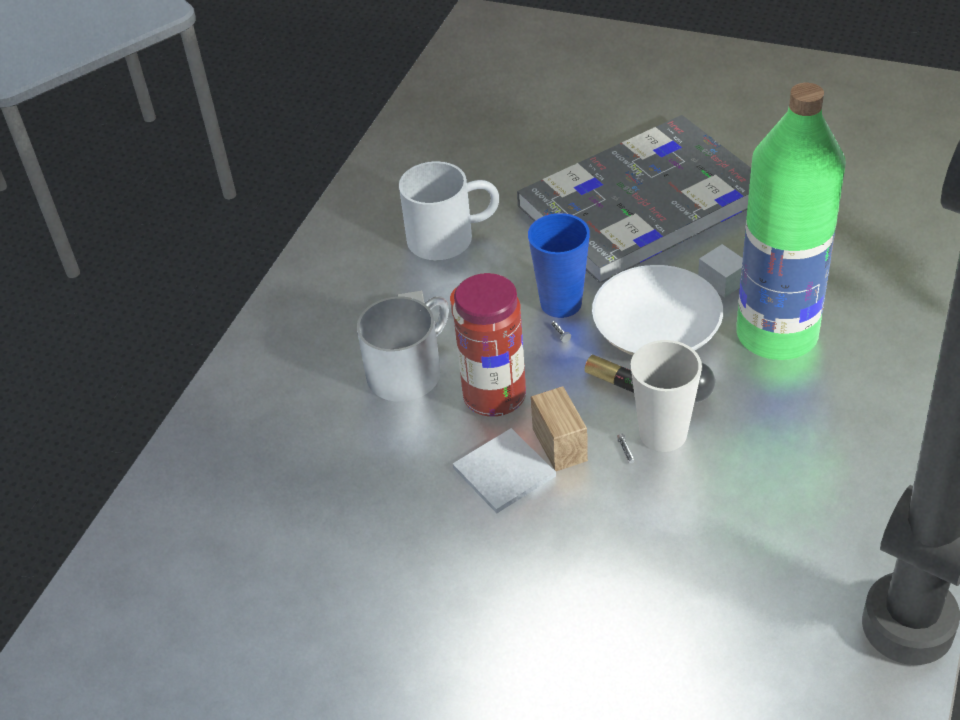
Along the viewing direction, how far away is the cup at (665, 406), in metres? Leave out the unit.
1.31
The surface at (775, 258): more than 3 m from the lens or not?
nope
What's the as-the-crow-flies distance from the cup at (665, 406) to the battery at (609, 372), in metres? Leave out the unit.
0.13
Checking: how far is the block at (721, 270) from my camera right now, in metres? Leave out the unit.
1.50
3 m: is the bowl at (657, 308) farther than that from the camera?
nope
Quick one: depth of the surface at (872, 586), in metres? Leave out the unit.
1.21
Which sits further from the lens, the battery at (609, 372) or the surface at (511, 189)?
surface at (511, 189)
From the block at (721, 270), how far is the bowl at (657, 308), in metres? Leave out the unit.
0.08
